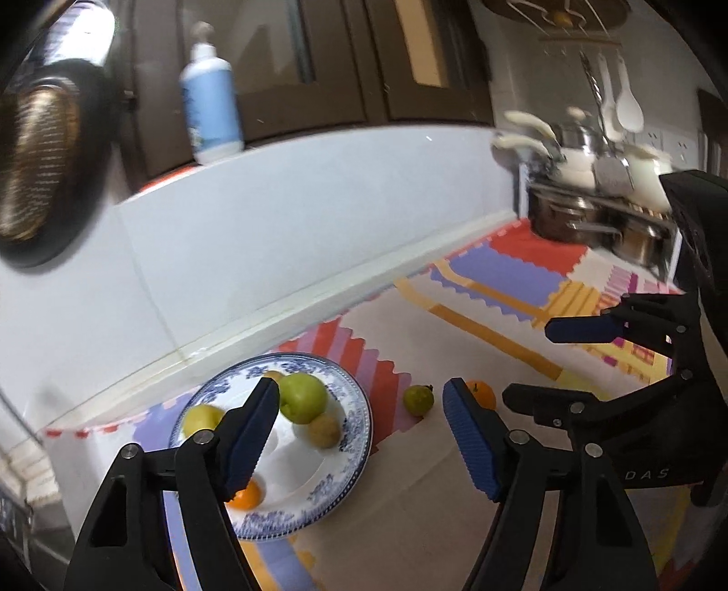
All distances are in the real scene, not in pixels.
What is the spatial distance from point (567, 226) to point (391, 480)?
1.834 ft

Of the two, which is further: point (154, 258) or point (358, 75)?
point (358, 75)

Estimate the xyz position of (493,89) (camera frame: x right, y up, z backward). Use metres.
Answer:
(0.323, 0.533, -0.462)

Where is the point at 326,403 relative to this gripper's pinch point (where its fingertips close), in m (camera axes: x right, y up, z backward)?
(-0.031, -0.051, -0.113)

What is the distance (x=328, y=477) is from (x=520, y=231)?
0.59 meters

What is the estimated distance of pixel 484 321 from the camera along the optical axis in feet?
1.08

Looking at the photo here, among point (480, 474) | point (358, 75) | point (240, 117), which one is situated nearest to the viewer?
point (480, 474)

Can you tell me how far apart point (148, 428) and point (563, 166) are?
2.716 ft

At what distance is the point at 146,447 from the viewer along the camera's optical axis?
224 mm

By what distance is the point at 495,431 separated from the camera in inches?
2.94

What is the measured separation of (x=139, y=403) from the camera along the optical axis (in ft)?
0.83

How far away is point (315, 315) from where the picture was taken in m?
0.36

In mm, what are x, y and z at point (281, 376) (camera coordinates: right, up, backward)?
(-83, -71, -281)

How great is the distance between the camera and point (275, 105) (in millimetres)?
289

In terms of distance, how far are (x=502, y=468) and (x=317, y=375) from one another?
24.2 cm

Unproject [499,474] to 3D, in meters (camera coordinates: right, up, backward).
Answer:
(0.038, -0.045, -0.060)

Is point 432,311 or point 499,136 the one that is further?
point 499,136

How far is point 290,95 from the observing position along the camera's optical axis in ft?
0.96

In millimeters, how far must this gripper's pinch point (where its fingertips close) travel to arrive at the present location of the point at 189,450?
84

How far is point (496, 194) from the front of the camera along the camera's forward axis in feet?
1.67

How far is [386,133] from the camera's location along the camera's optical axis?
325 mm

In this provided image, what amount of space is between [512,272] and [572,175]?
279mm

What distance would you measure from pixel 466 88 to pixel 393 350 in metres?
0.57

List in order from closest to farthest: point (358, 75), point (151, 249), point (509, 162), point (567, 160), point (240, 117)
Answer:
1. point (151, 249)
2. point (240, 117)
3. point (358, 75)
4. point (567, 160)
5. point (509, 162)

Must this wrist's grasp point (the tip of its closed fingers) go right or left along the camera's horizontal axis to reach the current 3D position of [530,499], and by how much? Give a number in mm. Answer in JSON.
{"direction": "right", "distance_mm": 41}

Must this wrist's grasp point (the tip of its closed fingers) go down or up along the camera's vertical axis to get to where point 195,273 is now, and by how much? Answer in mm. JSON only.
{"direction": "up", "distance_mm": 73}

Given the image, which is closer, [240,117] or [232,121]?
[232,121]
